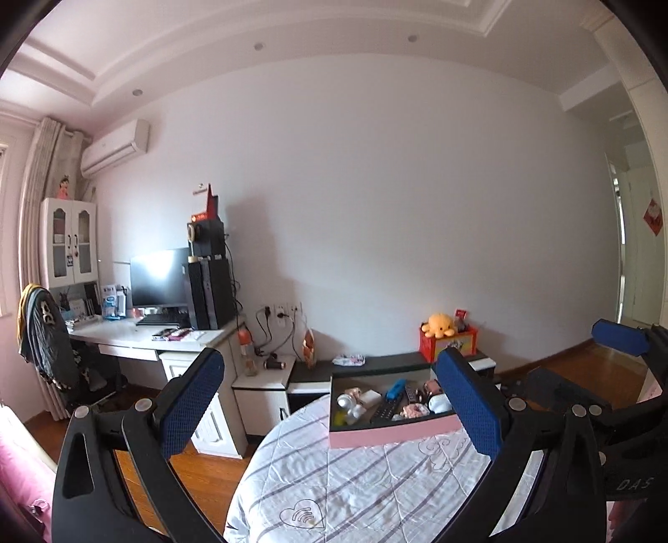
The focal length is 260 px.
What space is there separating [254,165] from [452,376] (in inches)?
66.72

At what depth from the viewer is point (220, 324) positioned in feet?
4.191

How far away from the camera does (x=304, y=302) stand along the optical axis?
156.7cm

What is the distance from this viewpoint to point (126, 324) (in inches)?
54.81

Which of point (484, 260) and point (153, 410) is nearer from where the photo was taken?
point (153, 410)

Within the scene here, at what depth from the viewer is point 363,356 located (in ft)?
4.974

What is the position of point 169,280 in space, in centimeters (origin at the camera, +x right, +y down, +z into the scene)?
(-101.2, 3.8, 141.5)

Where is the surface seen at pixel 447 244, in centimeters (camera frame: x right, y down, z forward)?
(76.7, -19.7, 151.9)

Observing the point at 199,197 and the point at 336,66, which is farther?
the point at 336,66

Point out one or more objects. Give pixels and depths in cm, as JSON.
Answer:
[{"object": "striped cloth", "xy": [376, 480], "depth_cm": 32.6}, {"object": "monitor", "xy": [159, 276], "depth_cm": 141.5}, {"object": "desk", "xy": [153, 346], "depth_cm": 104.4}]

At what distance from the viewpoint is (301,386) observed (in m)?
1.268

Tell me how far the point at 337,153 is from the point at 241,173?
63.6cm

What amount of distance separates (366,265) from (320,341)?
0.554 meters

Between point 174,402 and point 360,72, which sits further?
point 360,72

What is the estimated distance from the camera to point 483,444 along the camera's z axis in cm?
6.3

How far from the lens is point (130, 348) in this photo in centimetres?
103.5

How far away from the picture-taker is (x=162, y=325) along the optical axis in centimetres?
132.5

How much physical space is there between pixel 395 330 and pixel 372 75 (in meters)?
1.810
